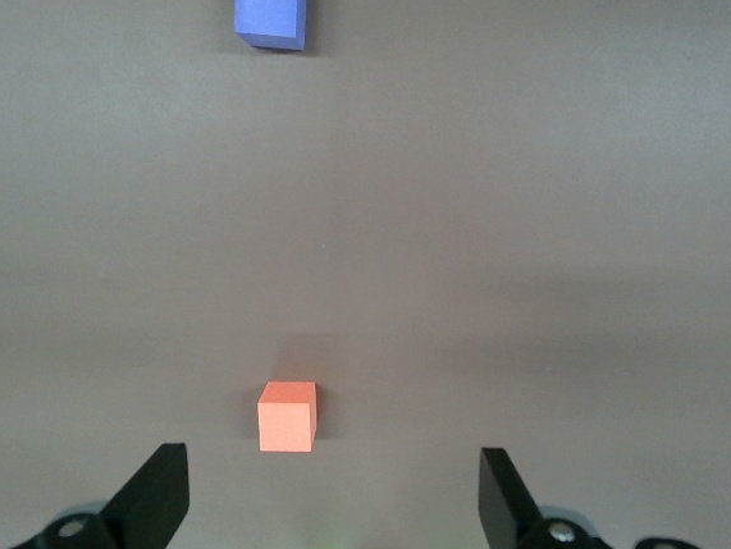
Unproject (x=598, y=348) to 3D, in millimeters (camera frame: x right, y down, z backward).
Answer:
(291, 93, -612)

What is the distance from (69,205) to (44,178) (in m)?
0.04

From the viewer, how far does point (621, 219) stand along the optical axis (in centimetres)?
57.5

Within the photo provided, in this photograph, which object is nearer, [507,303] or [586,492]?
[507,303]

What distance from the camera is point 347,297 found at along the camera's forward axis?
0.60m

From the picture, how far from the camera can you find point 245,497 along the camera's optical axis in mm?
666

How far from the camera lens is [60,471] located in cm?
65.9

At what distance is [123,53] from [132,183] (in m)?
0.14

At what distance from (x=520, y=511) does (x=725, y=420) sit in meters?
0.69

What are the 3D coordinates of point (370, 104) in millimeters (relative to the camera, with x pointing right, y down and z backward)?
(6, -189, -550)

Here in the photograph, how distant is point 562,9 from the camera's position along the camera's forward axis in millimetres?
525

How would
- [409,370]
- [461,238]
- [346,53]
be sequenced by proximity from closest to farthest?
[346,53] → [461,238] → [409,370]

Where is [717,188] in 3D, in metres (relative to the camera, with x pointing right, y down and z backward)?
(0.409, -0.100, -0.565)

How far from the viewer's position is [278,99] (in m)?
0.55

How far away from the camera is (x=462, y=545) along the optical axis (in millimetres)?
680

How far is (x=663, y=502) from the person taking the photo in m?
0.66

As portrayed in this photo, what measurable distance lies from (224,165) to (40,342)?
0.33 meters

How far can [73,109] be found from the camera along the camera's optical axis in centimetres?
55.4

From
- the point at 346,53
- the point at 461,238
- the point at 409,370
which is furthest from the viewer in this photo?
the point at 409,370

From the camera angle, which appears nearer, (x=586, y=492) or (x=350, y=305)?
(x=350, y=305)

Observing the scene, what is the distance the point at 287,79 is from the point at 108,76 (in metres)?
0.20

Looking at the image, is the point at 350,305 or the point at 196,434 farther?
the point at 196,434

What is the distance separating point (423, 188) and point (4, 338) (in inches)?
21.61
